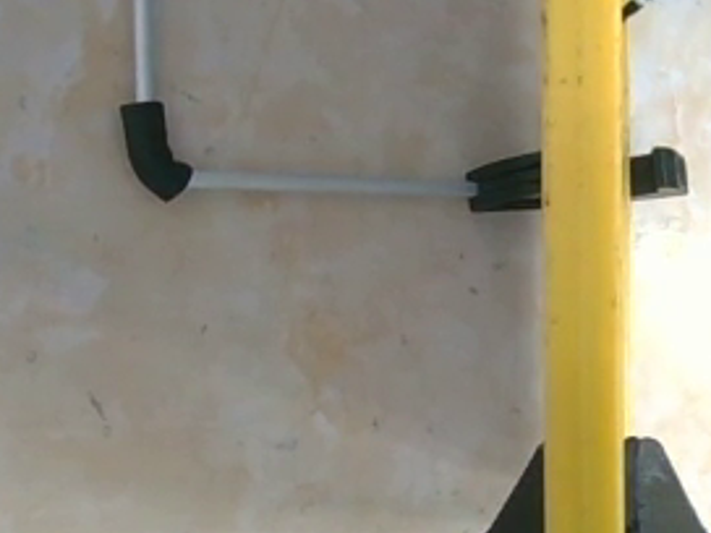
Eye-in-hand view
> How much distance separates the camera from pixel [372, 228]?
A) 34.2 centimetres
B) 17.7 centimetres
A
> As seen in the photo, which lies farther from the camera: pixel [64, 304] or pixel [456, 361]?
A) pixel [64, 304]
B) pixel [456, 361]
B
> What's the distance from my viewpoint to pixel [427, 338]?
A) 34.9 centimetres
B) 16.1 centimetres
A
> Check whether pixel [662, 364] lies at a greater depth than pixel [105, 45].
A) No
B) Yes
B
> Using depth, how far is pixel [456, 361] from pixel [64, 304]?
A) 11.6 centimetres
B) 22.5 centimetres
C) 6.0 centimetres
D) 3.1 centimetres
A
> I want to know how far pixel [48, 382] is from the camera.
A) 7.8 centimetres
B) 15.3 centimetres
C) 30.1 centimetres
C
